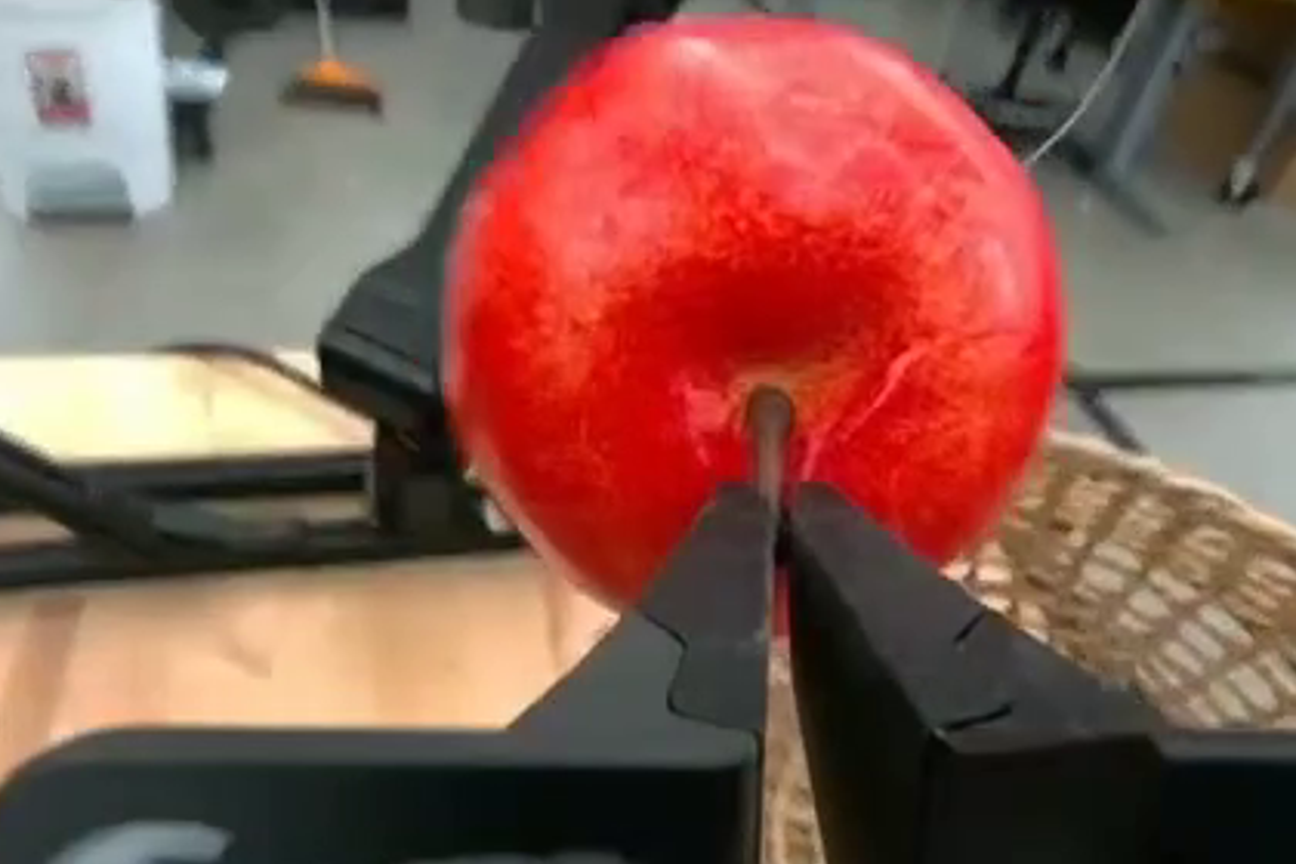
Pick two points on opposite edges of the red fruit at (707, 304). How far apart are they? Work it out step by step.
Actual size: about 7.8 cm
Endpoints: (445, 341), (1053, 257)
Size in pixels = sqrt((1053 - 445)^2 + (341 - 257)^2) = 614 px
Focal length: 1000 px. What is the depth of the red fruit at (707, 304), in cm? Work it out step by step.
Distance from the camera = focal length * actual size / size in pixels = 1000 * 7.8 / 614 = 12.7 cm
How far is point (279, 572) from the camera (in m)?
0.531
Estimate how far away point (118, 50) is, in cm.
185.4
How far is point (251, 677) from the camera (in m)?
0.482
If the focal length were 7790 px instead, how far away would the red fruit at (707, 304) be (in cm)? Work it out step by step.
Distance from the camera = focal length * actual size / size in pixels = 7790 * 7.8 / 614 = 99.0 cm
